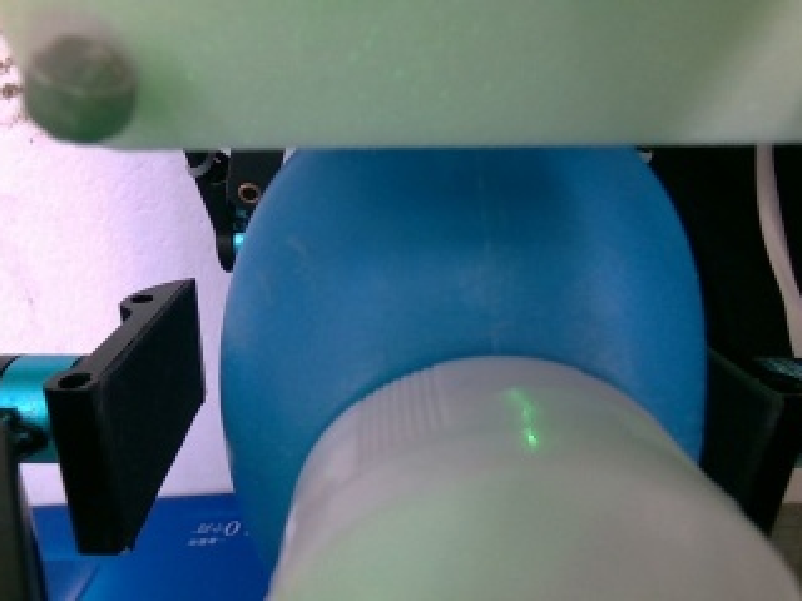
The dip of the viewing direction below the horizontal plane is 71 deg.
